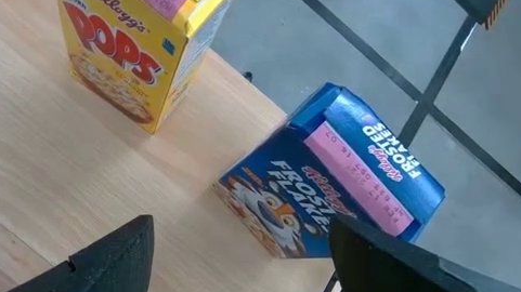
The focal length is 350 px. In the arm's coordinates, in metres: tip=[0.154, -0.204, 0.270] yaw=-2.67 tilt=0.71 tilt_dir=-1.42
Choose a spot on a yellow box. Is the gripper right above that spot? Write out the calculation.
Yellow box: at (140, 43)
Going straight down, the gripper lands at: (175, 254)
Gap right in the image ≈ -0.036 m
Gap up in the image ≈ 0.091 m
Image right, in the arm's axes = (cos(yaw), sin(yaw)) = (cos(-2.67), sin(-2.67)) = (-0.891, -0.454)
Image up, in the arm's axes = (-sin(yaw), cos(yaw)) = (0.454, -0.891)
Move = gap right * image right + gap up * image up = -0.036 * (-0.891, -0.454) + 0.091 * (0.454, -0.891) = (0.073, -0.065) m
New position = tip + move = (0.154, -0.204) + (0.073, -0.065) = (0.227, -0.269) m
Distance to move = sqrt(0.073^2 + (-0.065)^2) = 0.098 m
Lined up (within 0.02 m)? 0.098 >= 0.02, so no
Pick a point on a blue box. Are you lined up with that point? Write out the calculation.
Blue box: at (329, 178)
Going straight down, the gripper lands at: (175, 254)
Gap right in the image ≈ 0.045 m
Gap up in the image ≈ 0.025 m
Image right, in the arm's axes = (cos(yaw), sin(yaw)) = (cos(-2.67), sin(-2.67)) = (-0.891, -0.454)
Image up, in the arm's axes = (-sin(yaw), cos(yaw)) = (0.454, -0.891)
Move = gap right * image right + gap up * image up = 0.045 * (-0.891, -0.454) + 0.025 * (0.454, -0.891) = (-0.029, -0.043) m
New position = tip + move = (0.154, -0.204) + (-0.029, -0.043) = (0.125, -0.247) m
Distance to move = sqrt((-0.029)^2 + (-0.043)^2) = 0.052 m
Lined up (within 0.02 m)? 0.052 >= 0.02, so no
